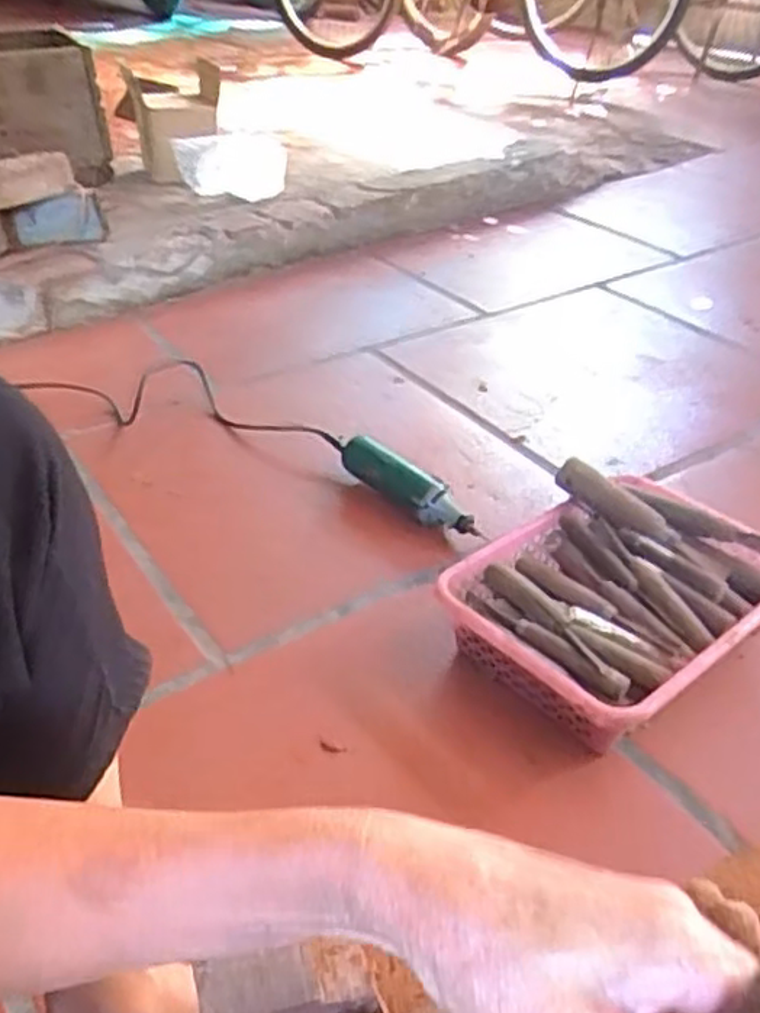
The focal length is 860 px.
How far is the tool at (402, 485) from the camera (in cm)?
103.0
